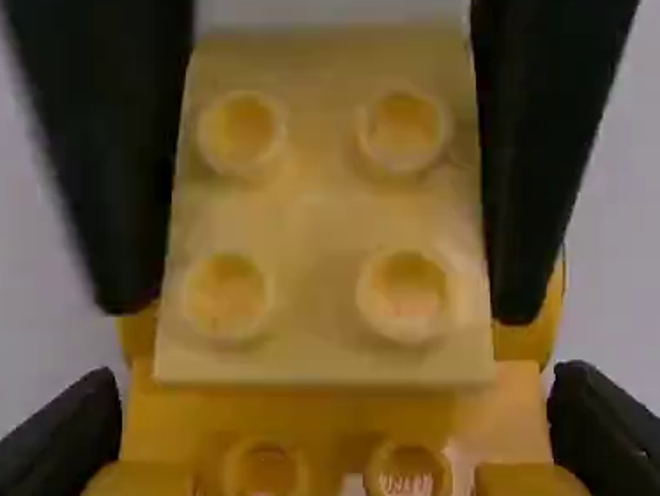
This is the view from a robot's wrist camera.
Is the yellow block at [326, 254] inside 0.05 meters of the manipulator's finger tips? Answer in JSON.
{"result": true}
